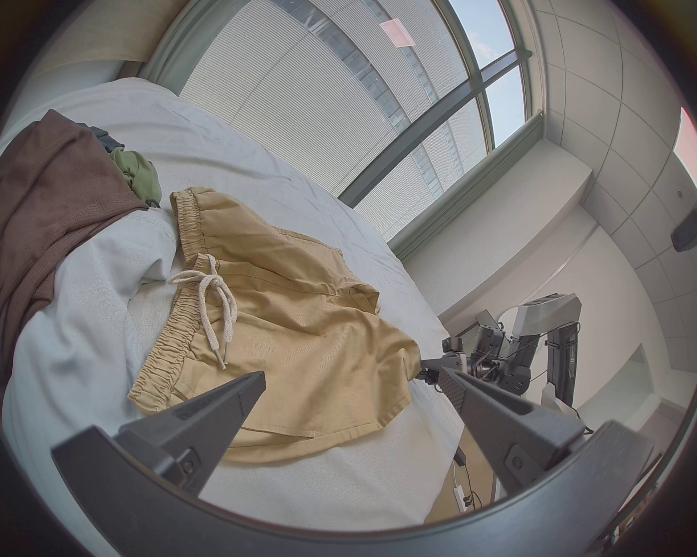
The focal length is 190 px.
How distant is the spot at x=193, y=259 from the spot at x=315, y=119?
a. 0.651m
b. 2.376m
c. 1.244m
c
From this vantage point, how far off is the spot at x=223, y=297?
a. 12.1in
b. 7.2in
b
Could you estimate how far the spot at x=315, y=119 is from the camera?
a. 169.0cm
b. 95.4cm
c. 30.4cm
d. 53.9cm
b
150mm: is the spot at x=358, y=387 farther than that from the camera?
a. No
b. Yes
b
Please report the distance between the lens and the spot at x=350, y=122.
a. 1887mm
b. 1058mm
b
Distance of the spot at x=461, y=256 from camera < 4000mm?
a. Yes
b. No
a
